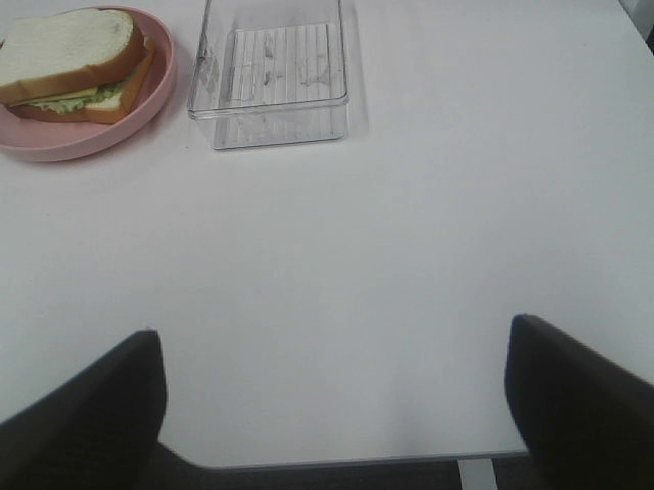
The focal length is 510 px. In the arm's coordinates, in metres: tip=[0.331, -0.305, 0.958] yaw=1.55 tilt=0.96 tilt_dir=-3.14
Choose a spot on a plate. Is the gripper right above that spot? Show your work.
Plate: at (31, 140)
Where the gripper would land: (332, 486)
Offset right in the image ≈ -0.266 m
Offset up in the image ≈ 0.288 m
Image right, in the arm's axes = (cos(yaw), sin(yaw)) = (cos(1.55), sin(1.55)) = (0.021, 1.000)
Image up, in the arm's axes = (-sin(yaw), cos(yaw)) = (-1.000, 0.021)
Move = offset right × image right + offset up × image up = -0.266 × (0.021, 1.000) + 0.288 × (-1.000, 0.021) = (-0.294, -0.260) m
New position = tip + move = (0.331, -0.305) + (-0.294, -0.260) = (0.037, -0.565) m
Distance to move = √((-0.294)² + (-0.260)²) = 0.392 m
Lined up (within 0.02 m)? 0.392 ≥ 0.02, so no
